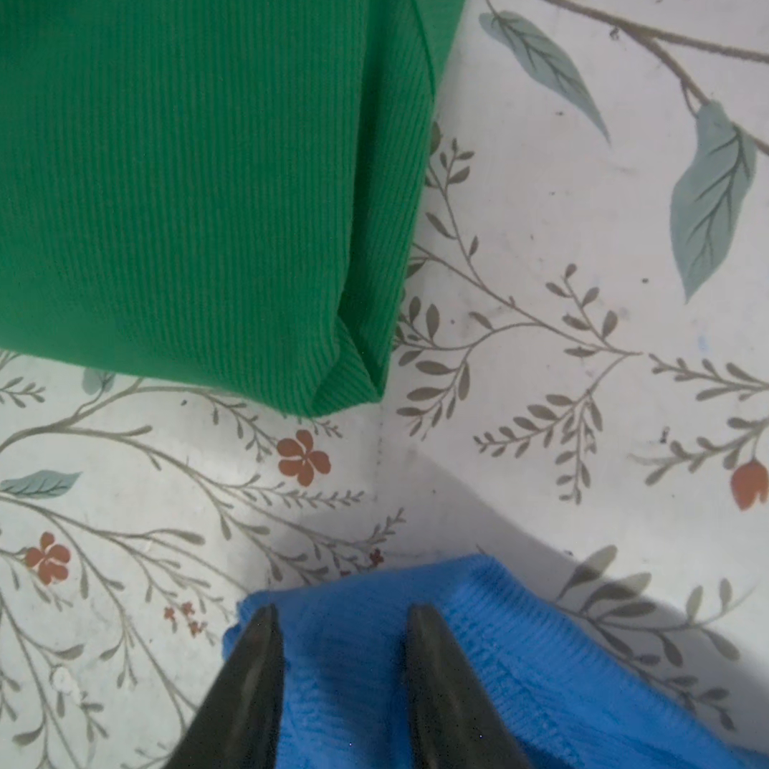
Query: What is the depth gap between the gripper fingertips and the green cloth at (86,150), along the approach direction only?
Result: 0.036 meters
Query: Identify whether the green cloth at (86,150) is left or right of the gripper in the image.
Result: left
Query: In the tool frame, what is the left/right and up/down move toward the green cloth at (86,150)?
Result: 0.048 meters left and 0.080 meters up
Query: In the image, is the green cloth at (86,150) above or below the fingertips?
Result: above
